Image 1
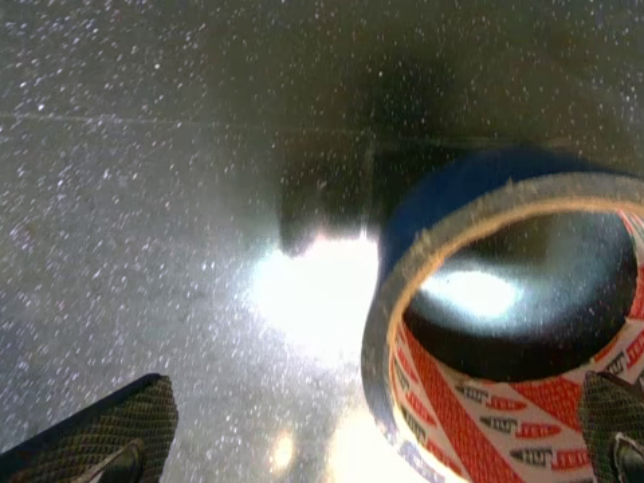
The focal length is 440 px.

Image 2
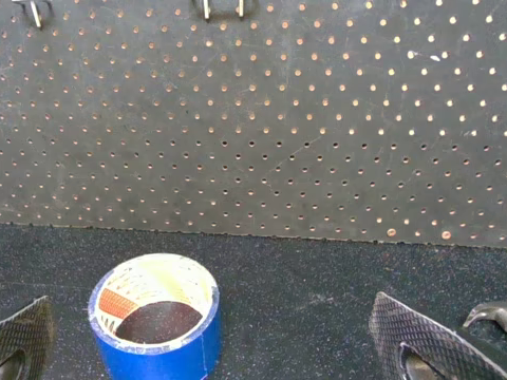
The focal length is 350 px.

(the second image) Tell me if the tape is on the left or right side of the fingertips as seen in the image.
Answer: Left
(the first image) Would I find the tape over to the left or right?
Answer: Right
